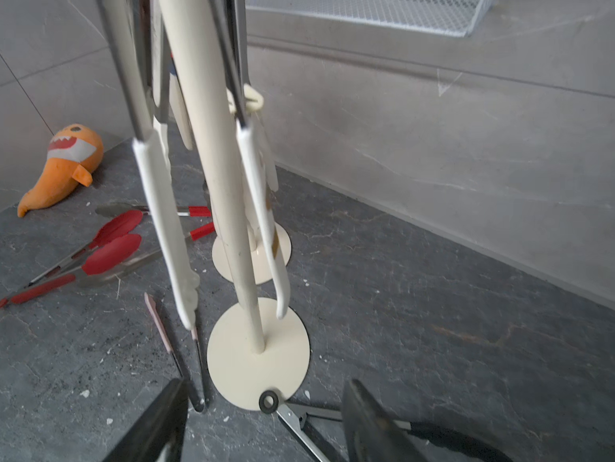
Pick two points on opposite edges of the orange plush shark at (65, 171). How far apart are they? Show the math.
True size ≈ 18.1 cm
Edges: (48, 206), (88, 128)
Size in pixels = sqrt((88 - 48)^2 + (206 - 128)^2) = 88 px
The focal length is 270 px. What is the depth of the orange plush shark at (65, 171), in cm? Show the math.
Distance from the camera = focal length * true size / size in pixels = 270 * 18.1 / 88 = 55.5 cm
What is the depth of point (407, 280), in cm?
41.3
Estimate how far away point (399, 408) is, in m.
0.312
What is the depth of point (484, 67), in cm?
33.0
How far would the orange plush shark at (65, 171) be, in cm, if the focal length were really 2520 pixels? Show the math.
Distance from the camera = focal length * true size / size in pixels = 2520 * 18.1 / 88 = 518.3 cm
